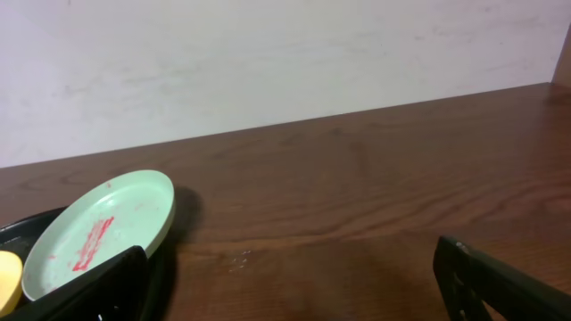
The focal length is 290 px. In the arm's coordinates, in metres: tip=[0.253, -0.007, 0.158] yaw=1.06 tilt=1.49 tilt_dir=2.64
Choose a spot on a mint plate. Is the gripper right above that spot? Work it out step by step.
Mint plate: at (98, 227)
Where the gripper would land: below the picture
Gap right in the picture ≈ -0.266 m
Gap up in the picture ≈ 0.214 m
Picture right, in the arm's axes = (cos(yaw), sin(yaw)) = (cos(1.06), sin(1.06)) = (0.489, 0.872)
Picture up, in the arm's axes = (-sin(yaw), cos(yaw)) = (-0.872, 0.489)
Move = gap right × picture right + gap up × picture up = -0.266 × (0.489, 0.872) + 0.214 × (-0.872, 0.489) = (-0.317, -0.127) m
Target = tip + move = (0.253, -0.007) + (-0.317, -0.127) = (-0.064, -0.134) m
Length of the move = √((-0.317)² + (-0.127)²) = 0.341 m
Lined up (within 0.02 m)? 0.341 ≥ 0.02, so no
